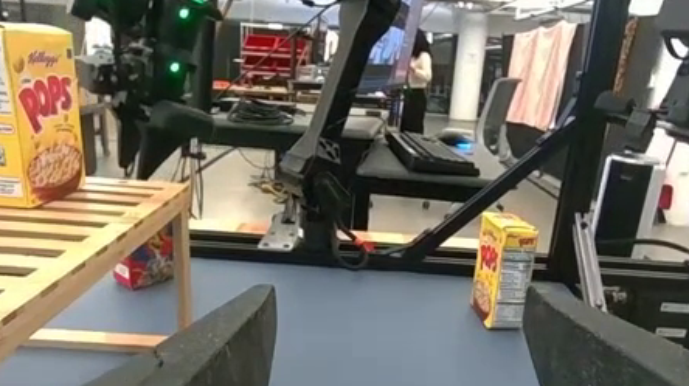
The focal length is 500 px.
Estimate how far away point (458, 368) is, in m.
0.501
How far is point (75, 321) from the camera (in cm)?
52.9
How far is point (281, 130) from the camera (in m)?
1.094
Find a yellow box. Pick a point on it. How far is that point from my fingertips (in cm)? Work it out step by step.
Where the fingertips would meet: pixel (403, 306), depth: about 11.0 cm
Yellow box: pixel (13, 58), depth: about 32.1 cm
Ahead = object depth - fingertip depth = 32.1 - 11.0 = 21.1 cm
Right of the fingertips: about -23.2 cm
Down from the fingertips: about -12.3 cm
Distance = sqrt(ahead^2 + right^2 + down^2) = sqrt(21.1^2 + (-23.2)^2 + (-12.3)^2) = 33.7 cm
